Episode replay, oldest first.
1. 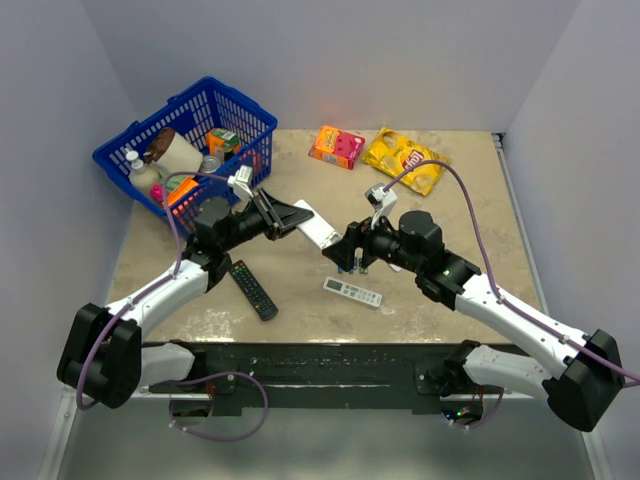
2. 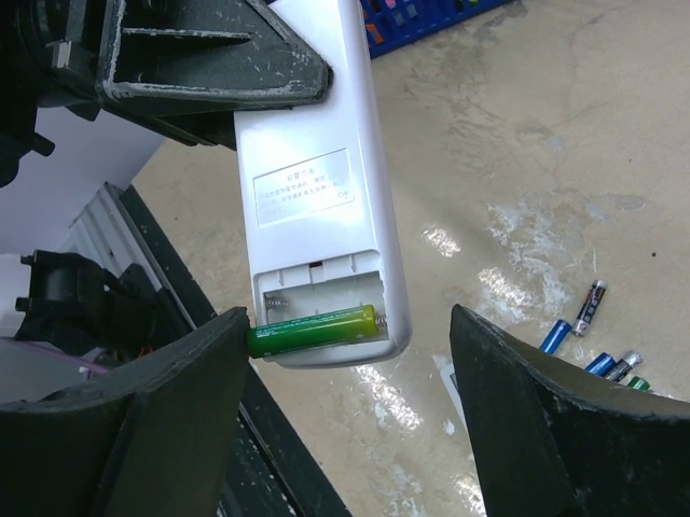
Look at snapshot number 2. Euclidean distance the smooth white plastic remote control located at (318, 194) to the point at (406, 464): 0.268 m
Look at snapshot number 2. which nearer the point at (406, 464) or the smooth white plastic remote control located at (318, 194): the smooth white plastic remote control located at (318, 194)
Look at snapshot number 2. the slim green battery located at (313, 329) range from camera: 0.134 m
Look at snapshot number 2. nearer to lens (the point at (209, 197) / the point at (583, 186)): the point at (583, 186)
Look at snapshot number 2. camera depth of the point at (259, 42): 0.143 m
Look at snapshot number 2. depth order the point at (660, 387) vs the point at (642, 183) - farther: the point at (642, 183)
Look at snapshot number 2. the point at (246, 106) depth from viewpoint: 0.146 m
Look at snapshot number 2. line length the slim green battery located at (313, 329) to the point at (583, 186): 0.298 m
